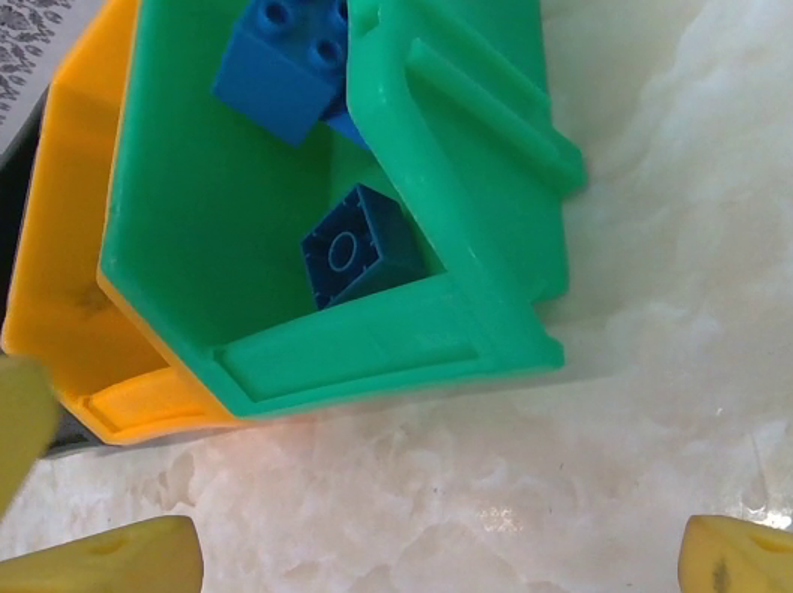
Question: Turning the camera which way, right or left, would fail to move the orange-yellow bin at 149,403 toward the centre of the frame?
Answer: right

Question: Starting from the centre of the picture, which direction leads away from the green container at 216,201, left or right?
Answer: right

Question: Swinging the camera left or right would put the orange-yellow bin at 149,403 closer to the centre of view. Which is it?
Answer: left

